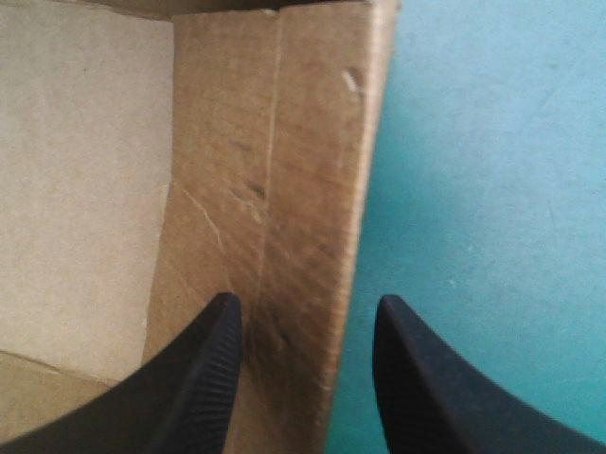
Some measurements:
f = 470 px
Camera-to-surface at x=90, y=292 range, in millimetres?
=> Its depth is about 202 millimeters.
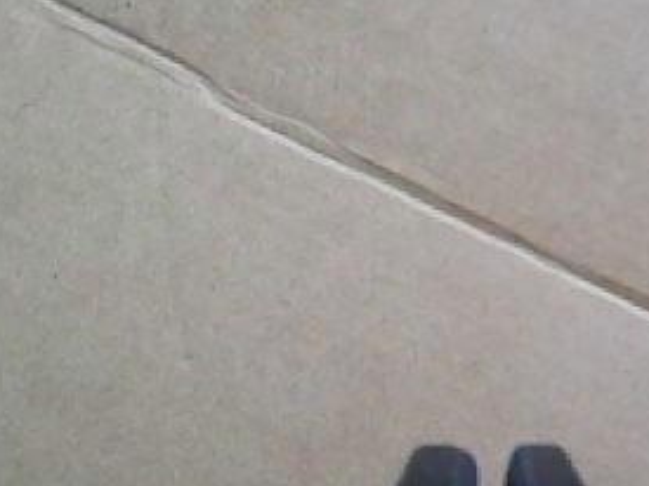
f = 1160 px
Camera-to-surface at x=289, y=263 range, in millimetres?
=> Its depth is about 223 millimeters.
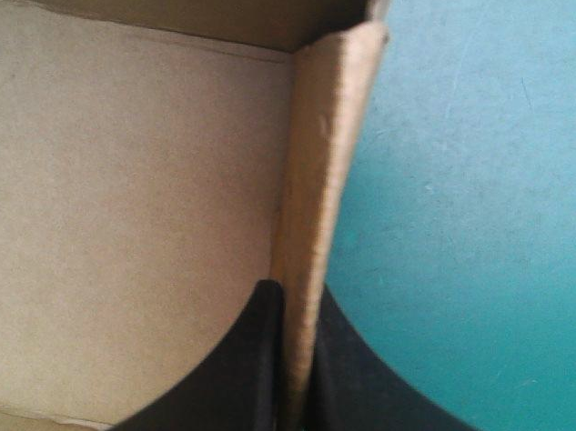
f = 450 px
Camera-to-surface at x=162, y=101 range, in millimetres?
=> Its depth is about 173 millimeters.
